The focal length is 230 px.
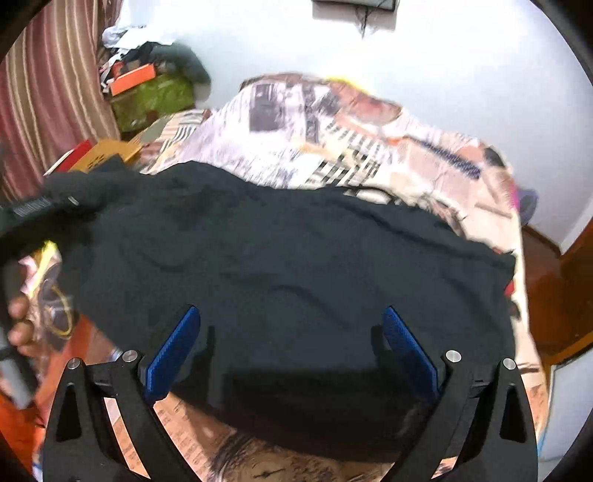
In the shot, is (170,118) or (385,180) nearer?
(385,180)

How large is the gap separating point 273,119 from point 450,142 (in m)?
0.40

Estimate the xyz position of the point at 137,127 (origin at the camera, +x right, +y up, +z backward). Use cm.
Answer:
(-95.6, 74.8, -104.5)

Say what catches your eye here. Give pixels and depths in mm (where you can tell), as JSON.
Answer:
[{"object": "newspaper-print sheet", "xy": [334, 122], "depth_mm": 413}, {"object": "green bag", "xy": [156, 96], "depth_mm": 945}, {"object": "large black garment", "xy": [289, 267]}, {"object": "striped curtain", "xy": [48, 93]}]

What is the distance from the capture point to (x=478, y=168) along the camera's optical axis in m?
0.37

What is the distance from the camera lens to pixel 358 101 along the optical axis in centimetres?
45.0

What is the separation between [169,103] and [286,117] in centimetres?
119.2

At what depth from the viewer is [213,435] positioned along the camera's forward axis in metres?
0.12

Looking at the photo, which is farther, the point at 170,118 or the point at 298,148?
the point at 170,118

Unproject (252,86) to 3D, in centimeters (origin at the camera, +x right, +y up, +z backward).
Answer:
(-8.5, 36.3, -41.8)

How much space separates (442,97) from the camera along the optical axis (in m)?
0.79

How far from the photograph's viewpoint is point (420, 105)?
34.83 inches

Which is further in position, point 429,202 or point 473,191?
point 473,191

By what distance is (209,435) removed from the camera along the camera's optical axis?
0.383ft

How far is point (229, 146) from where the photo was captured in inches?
14.58

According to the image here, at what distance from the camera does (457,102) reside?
76.0cm

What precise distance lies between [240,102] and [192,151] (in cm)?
14.2

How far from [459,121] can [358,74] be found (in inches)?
23.52
